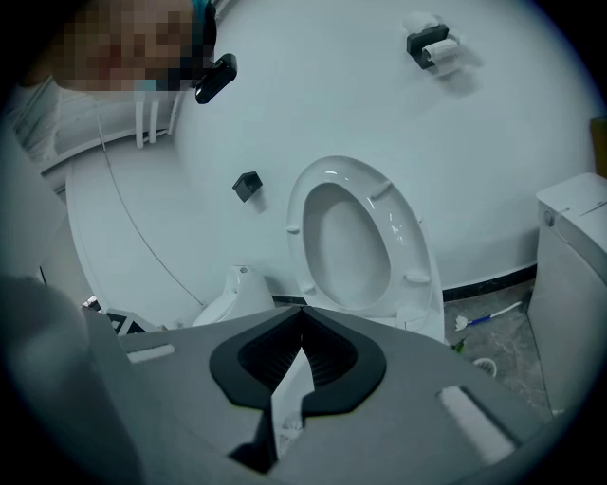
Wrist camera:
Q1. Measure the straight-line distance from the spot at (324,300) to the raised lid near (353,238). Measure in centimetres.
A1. 19.7

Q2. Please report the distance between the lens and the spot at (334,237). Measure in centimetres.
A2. 38.5

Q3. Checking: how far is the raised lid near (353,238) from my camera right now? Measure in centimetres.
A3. 35.3

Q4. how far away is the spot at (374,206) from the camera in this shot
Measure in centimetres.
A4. 25.9

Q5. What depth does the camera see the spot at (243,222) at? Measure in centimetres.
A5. 112.8

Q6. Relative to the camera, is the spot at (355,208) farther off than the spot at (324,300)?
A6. Nope

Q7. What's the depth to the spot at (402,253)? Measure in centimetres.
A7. 24.0

